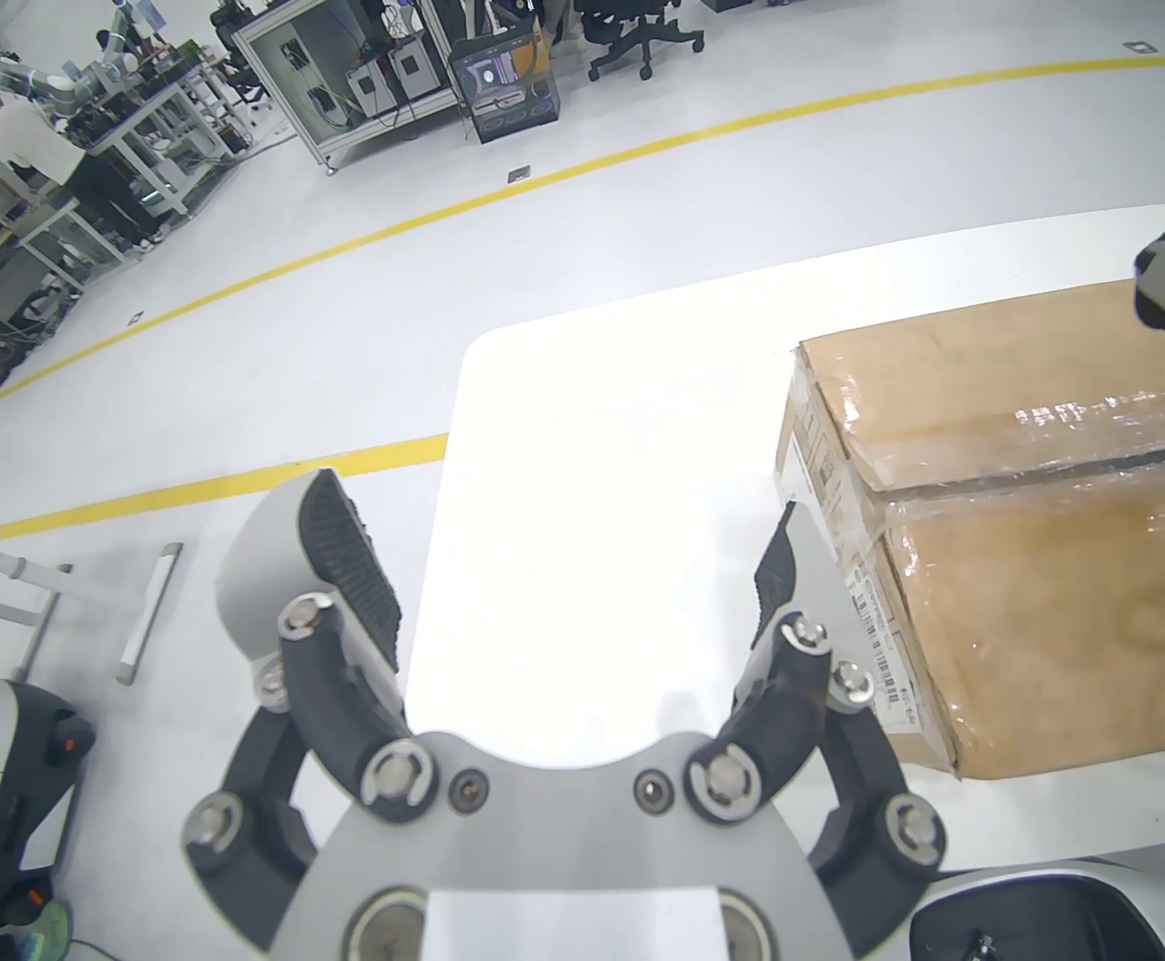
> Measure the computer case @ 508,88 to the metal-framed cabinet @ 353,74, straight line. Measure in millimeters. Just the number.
1026
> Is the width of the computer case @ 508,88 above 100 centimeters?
No
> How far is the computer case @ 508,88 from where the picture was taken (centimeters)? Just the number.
217.6
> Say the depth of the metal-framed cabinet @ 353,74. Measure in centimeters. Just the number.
237.9
